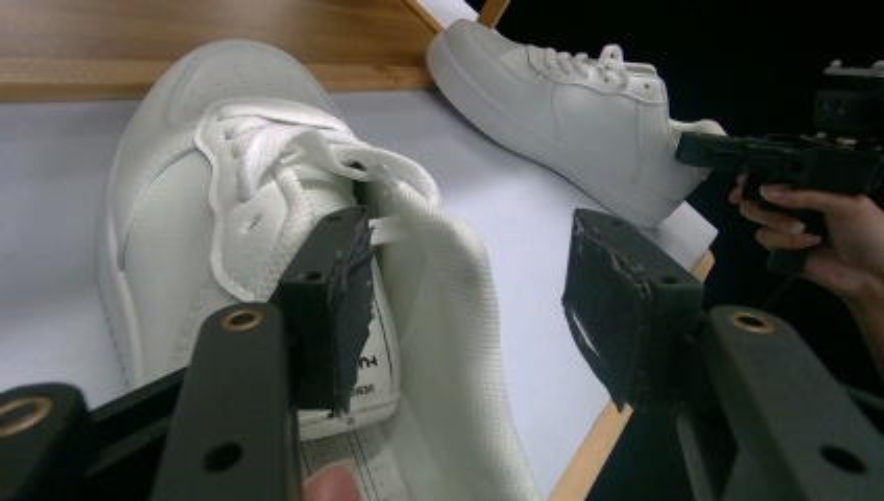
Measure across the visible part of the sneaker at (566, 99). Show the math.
Physical span ≈ 25.5 cm
Edges: (449, 28), (701, 181)
Apparent span = √((701 - 449)² + (181 - 28)²) = 295 px
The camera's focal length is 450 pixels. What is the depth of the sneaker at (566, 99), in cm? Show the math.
Depth = focal length · physical span / apparent span = 450 · 25.5 / 295 = 38.9 cm
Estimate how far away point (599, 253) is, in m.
0.093
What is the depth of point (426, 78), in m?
0.402
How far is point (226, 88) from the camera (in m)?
0.185
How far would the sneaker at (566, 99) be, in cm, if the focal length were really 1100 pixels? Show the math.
Depth = focal length · physical span / apparent span = 1100 · 25.5 / 295 = 95.1 cm
